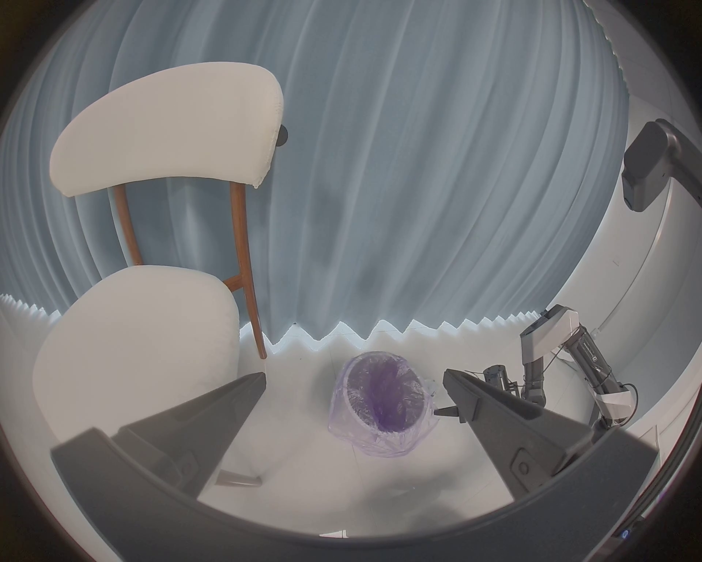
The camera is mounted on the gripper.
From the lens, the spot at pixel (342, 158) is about 40.9 cm away.
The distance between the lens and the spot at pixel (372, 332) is 91.5 cm.
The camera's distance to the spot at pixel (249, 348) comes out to 65.7 cm.
